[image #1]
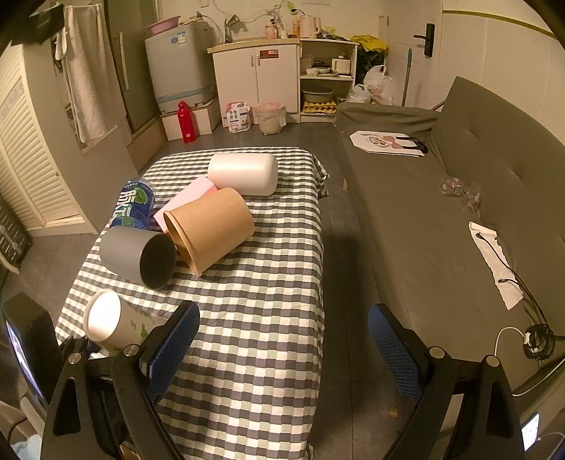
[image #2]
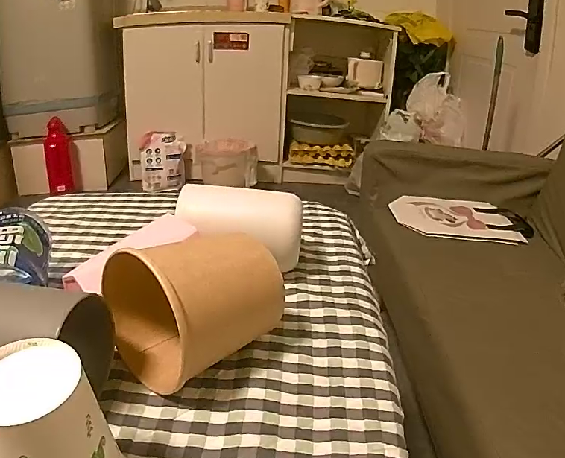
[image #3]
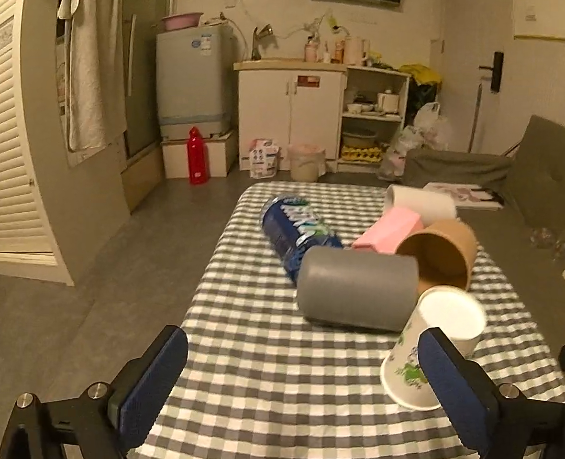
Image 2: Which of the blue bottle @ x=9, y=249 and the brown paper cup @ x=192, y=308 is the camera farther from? the blue bottle
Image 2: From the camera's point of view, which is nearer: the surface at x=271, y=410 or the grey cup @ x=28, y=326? the grey cup @ x=28, y=326
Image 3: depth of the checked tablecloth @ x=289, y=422 about 182 millimeters
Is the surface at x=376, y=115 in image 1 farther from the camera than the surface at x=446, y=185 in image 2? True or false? false
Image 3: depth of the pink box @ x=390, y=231 about 319 millimeters
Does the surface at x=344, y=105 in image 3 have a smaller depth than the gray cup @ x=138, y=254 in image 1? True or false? false
